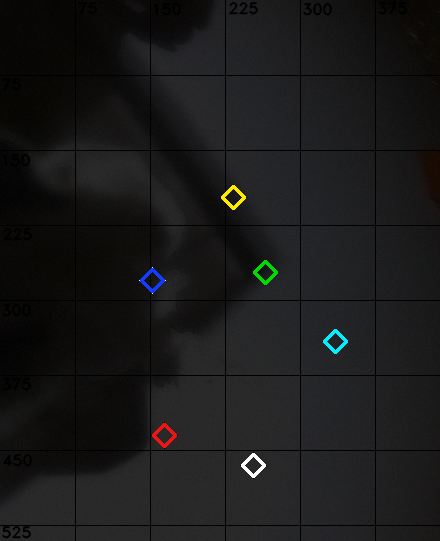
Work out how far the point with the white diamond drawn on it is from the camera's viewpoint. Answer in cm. Roughly 18.1 centimeters.
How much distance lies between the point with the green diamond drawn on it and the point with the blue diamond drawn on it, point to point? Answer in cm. Roughly 10.6 centimeters.
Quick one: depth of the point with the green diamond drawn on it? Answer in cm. Roughly 21.2 centimeters.
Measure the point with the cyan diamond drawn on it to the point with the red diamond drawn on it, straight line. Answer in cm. Roughly 12.1 centimeters.
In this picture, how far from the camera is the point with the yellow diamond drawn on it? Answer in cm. Roughly 22.2 centimeters.
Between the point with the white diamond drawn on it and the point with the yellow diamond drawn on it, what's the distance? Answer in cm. Roughly 14.3 centimeters.
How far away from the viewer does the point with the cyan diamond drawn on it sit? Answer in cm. Roughly 23.2 centimeters.
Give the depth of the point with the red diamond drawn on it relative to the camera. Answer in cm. Roughly 15.9 centimeters.
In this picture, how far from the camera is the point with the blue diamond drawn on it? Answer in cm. Roughly 11.5 centimeters.
